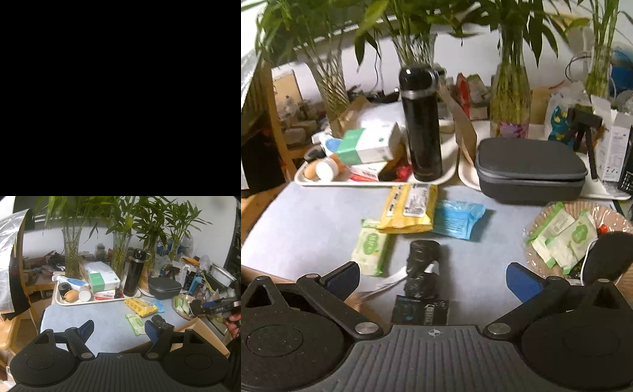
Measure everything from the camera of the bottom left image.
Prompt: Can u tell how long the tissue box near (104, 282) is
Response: about 14.2 centimeters

